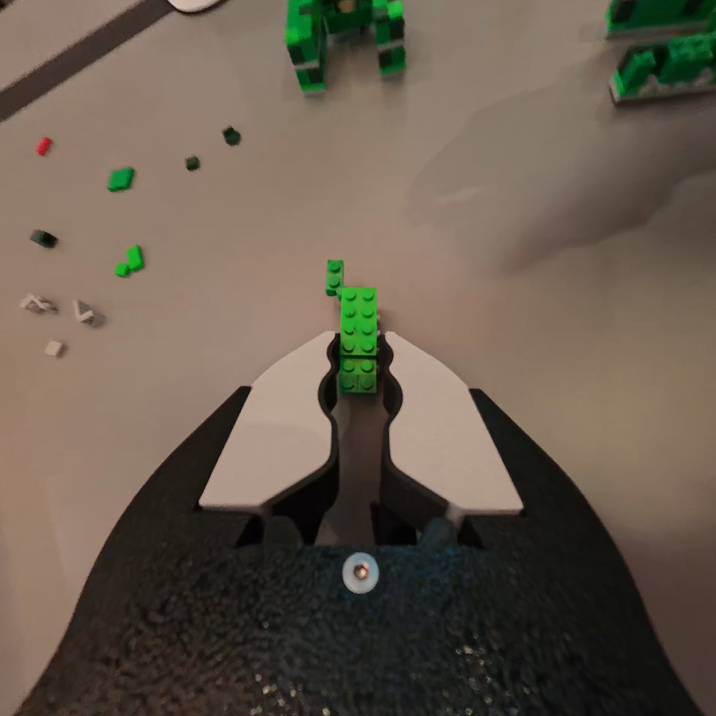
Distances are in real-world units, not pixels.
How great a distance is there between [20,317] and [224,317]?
0.14 metres

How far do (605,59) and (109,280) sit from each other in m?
0.32

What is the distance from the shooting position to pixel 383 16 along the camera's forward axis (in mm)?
172

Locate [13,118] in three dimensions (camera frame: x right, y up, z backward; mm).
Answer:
(-298, 206, -265)

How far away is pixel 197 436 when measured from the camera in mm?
78

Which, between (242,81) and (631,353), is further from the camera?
(242,81)

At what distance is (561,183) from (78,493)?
0.29 metres

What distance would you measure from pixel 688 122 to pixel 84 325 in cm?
35.1

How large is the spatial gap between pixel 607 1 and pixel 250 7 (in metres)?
0.26

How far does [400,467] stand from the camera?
71 millimetres

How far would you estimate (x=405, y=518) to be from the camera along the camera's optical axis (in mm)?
74

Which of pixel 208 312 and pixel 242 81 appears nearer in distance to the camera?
pixel 208 312

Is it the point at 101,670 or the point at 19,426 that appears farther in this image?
the point at 19,426

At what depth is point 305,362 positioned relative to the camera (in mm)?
106

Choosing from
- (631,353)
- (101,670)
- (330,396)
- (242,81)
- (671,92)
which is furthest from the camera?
(242,81)

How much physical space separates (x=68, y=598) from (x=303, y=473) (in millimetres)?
166

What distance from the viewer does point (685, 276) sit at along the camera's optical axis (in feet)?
0.45

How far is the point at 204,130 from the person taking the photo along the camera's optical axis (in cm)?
22.0

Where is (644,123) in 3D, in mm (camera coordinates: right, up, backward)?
(149, 122, -163)

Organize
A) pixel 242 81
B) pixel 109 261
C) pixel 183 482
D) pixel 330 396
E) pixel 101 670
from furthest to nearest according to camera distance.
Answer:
pixel 242 81 → pixel 109 261 → pixel 330 396 → pixel 183 482 → pixel 101 670

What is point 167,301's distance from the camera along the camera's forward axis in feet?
0.60

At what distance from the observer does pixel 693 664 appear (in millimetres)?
102

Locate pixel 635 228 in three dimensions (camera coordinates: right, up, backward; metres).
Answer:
(0.132, 0.061, -0.148)
